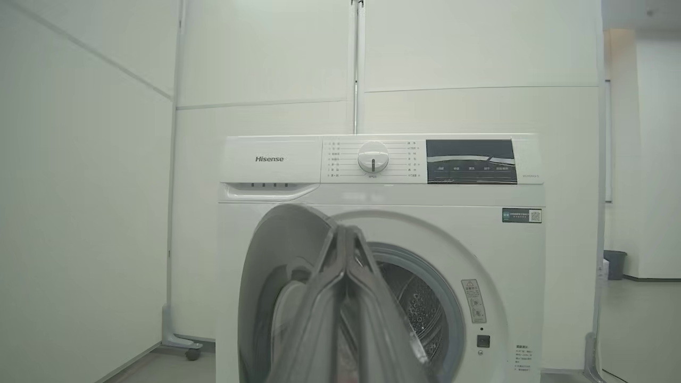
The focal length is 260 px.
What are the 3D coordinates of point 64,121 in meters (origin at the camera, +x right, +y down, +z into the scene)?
(-0.754, -0.230, 0.670)

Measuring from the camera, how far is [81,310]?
2.557ft

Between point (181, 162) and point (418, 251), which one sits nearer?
point (418, 251)

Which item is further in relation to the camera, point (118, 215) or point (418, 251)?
point (118, 215)

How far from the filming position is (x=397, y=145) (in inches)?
15.59

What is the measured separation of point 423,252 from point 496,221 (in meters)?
0.121

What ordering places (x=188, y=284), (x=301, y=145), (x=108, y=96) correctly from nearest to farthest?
(x=301, y=145)
(x=108, y=96)
(x=188, y=284)

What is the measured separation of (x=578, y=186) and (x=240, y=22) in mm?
1425

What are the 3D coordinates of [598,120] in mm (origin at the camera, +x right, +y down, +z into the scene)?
(894, -297, 865)

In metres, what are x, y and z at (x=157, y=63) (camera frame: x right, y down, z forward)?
(-0.681, -0.531, 0.939)

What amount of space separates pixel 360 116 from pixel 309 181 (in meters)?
0.626

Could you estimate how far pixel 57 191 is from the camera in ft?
2.224

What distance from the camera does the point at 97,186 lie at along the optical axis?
31.06 inches

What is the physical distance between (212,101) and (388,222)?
0.948 meters

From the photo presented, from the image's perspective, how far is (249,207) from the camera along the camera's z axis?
1.418 feet

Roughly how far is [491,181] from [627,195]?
312.4 cm

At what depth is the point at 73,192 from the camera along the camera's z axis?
719 millimetres

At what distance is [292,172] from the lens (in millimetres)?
425

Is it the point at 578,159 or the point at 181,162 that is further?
the point at 181,162

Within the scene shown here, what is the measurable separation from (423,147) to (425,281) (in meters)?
0.226

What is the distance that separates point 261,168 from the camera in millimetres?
432

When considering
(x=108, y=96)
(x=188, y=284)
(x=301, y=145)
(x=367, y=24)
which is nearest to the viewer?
(x=301, y=145)

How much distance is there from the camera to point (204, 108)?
1.036 metres
